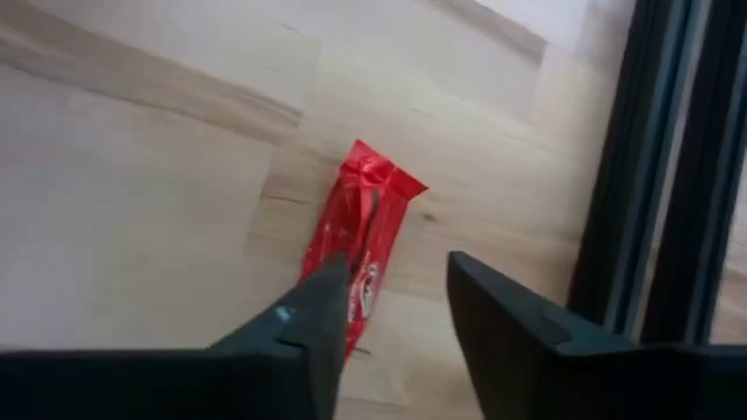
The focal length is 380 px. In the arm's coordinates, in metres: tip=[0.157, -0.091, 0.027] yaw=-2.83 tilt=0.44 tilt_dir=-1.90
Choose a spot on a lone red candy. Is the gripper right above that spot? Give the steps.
Lone red candy: pixel (355, 238)
Spot straight below the gripper: (375, 257)
Error right in the picture ≈ -0.008 m
Error up in the picture ≈ 0.007 m
Picture right, in the arm's axes = (cos(yaw), sin(yaw)) = (cos(-2.83), sin(-2.83)) = (-0.952, -0.307)
Picture up, in the arm's axes = (-sin(yaw), cos(yaw)) = (0.307, -0.952)
Move = error right * picture right + error up * picture up = -0.008 * (-0.952, -0.307) + 0.007 * (0.307, -0.952) = (0.010, -0.004) m
Goal = tip + move = (0.157, -0.091) + (0.010, -0.004) = (0.167, -0.095) m
Length of the move = sqrt(0.010^2 + (-0.004)^2) = 0.011 m
Lined up (within 0.02 m)? 0.011 < 0.02, so yes
